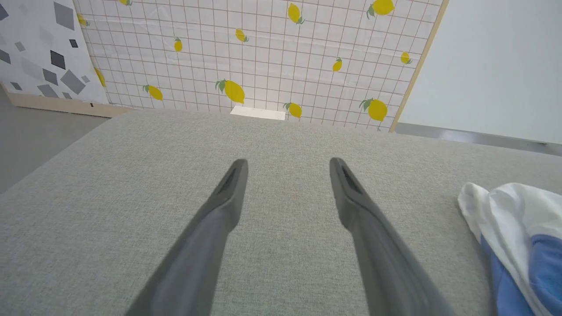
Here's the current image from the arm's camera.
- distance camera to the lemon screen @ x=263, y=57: 79.8 centimeters.
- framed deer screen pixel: Not in the image.
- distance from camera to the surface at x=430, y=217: 22.9 centimeters.
